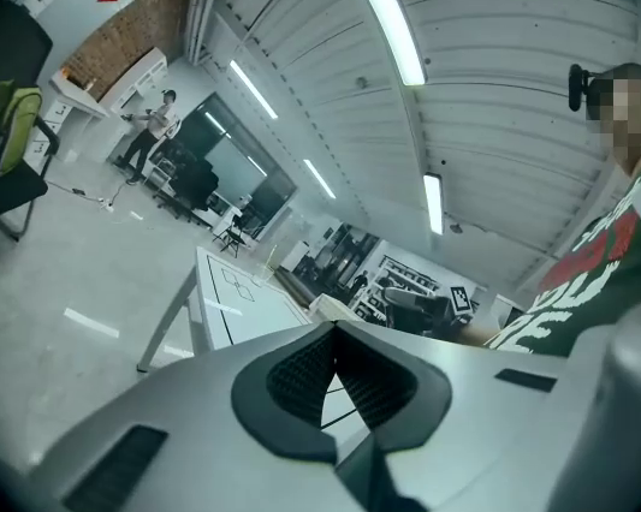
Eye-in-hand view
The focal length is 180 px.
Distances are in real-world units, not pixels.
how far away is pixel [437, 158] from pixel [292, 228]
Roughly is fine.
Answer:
Roughly 378 cm
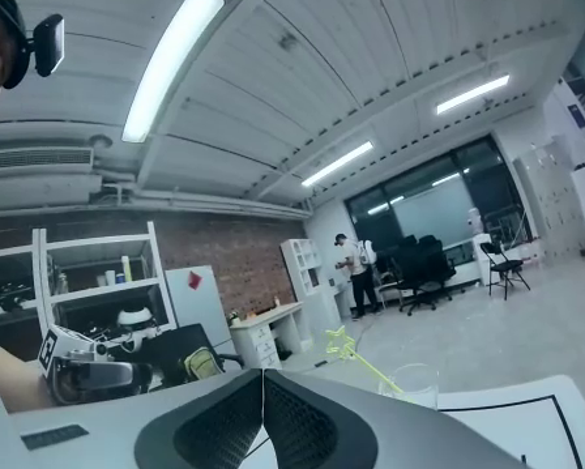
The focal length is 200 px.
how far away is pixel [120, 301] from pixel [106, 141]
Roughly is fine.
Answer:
Roughly 159 cm
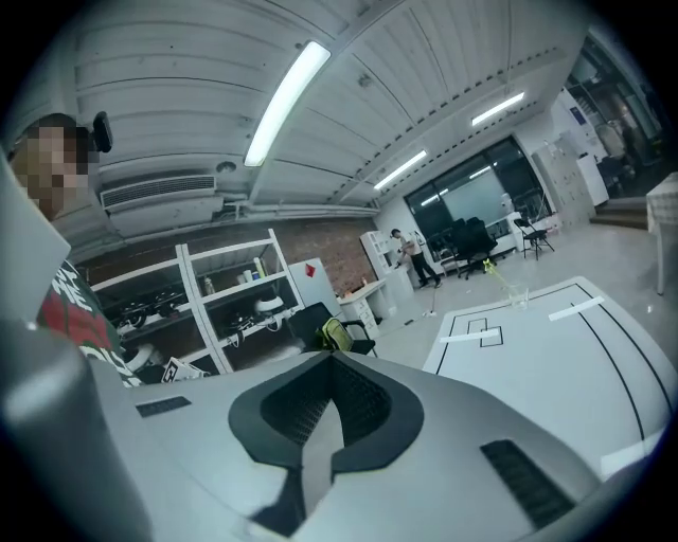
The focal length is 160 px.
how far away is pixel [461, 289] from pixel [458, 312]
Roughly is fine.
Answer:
Roughly 265 cm
